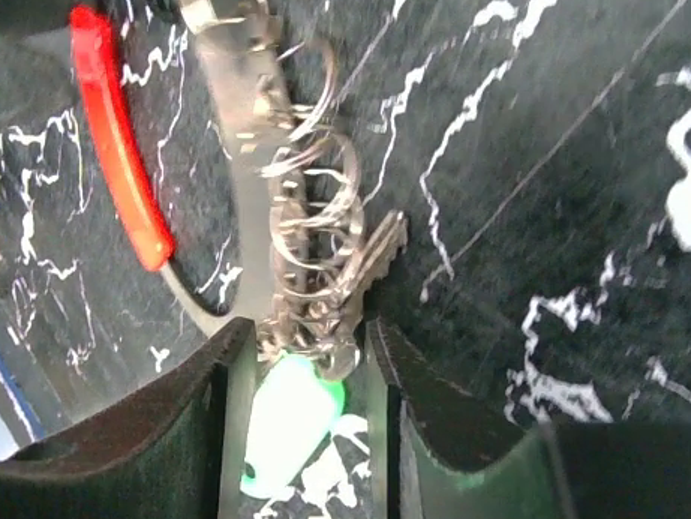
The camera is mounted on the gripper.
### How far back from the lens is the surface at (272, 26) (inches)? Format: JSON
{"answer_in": 5.7}

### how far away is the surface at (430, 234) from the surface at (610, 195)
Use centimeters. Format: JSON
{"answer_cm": 3.8}

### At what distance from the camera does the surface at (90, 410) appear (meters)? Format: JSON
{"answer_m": 0.316}

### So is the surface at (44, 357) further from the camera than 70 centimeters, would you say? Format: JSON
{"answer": false}

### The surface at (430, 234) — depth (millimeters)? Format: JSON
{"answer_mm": 134}

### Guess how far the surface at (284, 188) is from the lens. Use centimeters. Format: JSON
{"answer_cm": 15.8}

